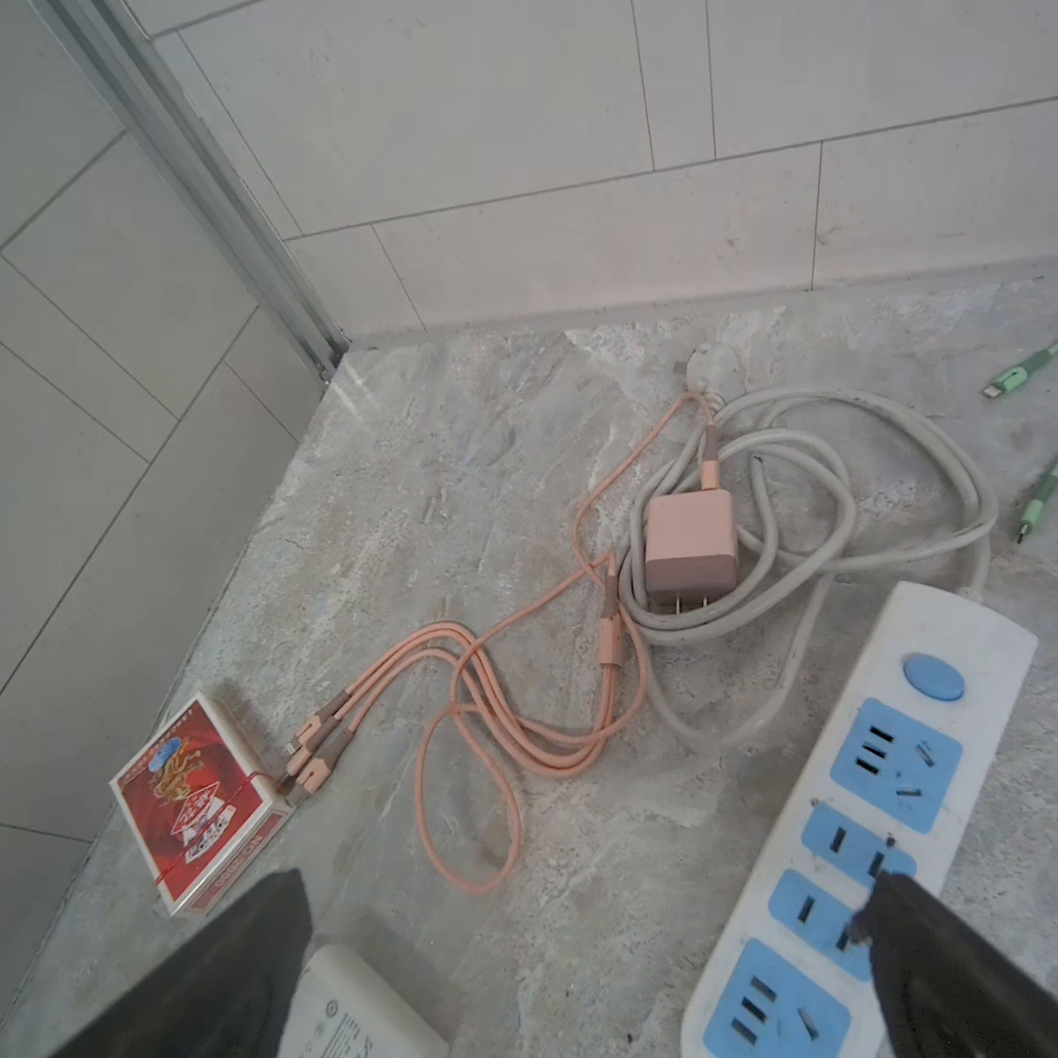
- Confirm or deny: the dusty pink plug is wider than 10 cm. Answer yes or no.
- no
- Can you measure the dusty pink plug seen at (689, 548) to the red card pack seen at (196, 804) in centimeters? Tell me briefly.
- About 25.9 cm.
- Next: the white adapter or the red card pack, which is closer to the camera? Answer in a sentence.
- The white adapter is closest.
